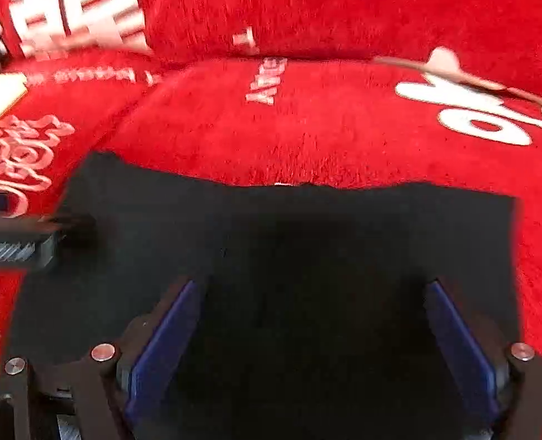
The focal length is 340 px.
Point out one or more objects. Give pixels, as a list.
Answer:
- black pants [321,258]

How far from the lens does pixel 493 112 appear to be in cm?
34.5

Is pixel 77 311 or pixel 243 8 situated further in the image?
pixel 243 8

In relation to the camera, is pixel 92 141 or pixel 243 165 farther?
pixel 92 141

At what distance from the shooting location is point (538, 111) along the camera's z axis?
13.79 inches

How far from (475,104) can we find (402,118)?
120mm

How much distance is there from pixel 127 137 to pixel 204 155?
118mm

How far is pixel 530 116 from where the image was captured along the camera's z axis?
0.34 m

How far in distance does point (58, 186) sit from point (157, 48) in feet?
0.93

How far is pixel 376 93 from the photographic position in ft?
1.20

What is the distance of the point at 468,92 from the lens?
1.205 feet

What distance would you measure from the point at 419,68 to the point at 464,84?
68 mm

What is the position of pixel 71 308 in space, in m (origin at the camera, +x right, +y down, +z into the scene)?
(-0.111, 0.050, 0.162)

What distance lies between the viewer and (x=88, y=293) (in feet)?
0.55

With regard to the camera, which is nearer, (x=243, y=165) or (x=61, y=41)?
(x=243, y=165)

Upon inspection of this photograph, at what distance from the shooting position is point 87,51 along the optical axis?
1.678 ft

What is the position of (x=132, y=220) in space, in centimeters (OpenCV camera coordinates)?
(-8.1, 0.2, 18.8)

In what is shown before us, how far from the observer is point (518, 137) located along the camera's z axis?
0.31m
